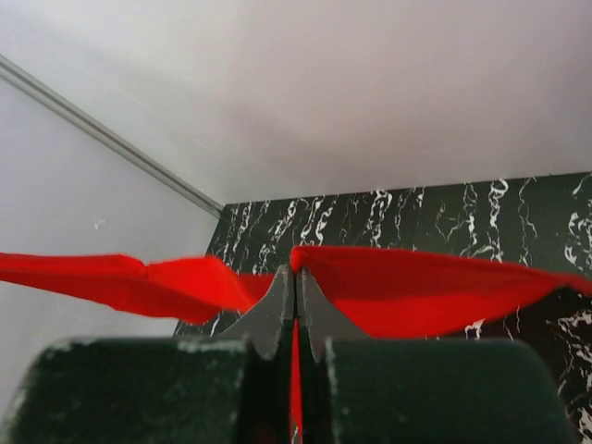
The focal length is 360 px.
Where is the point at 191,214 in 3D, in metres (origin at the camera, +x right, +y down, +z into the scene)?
(-0.305, -0.034, 1.027)

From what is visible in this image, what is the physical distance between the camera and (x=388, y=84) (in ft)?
1.60

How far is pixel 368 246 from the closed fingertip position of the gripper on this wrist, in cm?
59.1

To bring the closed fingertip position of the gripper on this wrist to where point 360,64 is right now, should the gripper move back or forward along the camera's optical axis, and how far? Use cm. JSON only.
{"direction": "forward", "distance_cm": 32.1}

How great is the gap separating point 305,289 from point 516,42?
1.371 ft

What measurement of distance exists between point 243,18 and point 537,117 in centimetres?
40.3

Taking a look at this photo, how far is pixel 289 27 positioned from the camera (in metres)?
0.45

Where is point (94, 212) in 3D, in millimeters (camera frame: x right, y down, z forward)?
(-474, -32, 832)

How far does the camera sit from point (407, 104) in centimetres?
51.1

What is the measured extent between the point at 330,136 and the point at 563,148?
346mm

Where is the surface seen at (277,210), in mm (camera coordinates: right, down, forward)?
(-57, -39, 915)

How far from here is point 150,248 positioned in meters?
0.93

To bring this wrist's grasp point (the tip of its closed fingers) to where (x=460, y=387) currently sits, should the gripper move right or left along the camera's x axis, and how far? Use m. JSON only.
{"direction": "right", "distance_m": 0.016}

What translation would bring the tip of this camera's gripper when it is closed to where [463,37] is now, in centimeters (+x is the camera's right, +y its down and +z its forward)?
(18.4, -22.8, 24.8)

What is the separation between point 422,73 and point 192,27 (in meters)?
0.31

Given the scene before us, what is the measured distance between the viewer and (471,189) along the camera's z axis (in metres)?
0.63

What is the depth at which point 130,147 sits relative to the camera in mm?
874

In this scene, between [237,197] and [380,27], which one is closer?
[380,27]

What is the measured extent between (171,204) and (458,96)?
0.76m

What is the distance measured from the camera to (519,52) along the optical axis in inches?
15.59

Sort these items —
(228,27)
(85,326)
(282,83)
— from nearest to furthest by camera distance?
(228,27)
(282,83)
(85,326)

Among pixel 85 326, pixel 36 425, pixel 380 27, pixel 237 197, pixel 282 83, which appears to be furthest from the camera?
pixel 237 197

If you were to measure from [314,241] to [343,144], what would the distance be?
23.6 cm

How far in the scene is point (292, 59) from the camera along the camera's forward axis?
0.49 m

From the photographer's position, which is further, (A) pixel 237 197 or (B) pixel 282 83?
(A) pixel 237 197

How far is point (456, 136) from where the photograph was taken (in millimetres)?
545
